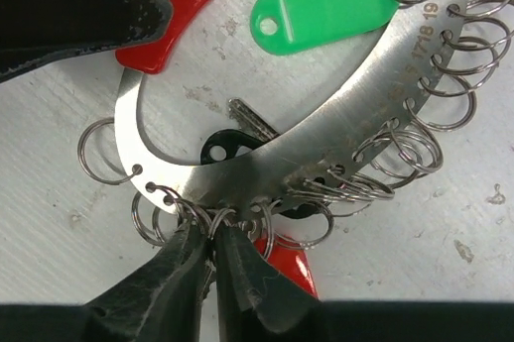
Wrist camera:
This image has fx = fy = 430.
What lateral correction lines the TCP up with the green key seen at (332,5)?
[1] right by 4.1 centimetres [2] left by 4.1 centimetres
[1]
If the end effector travels 2 centimetres straight along where it's pointed, does it stop short of the green key seen at (332,5)?
[1] No [2] Yes
[2]
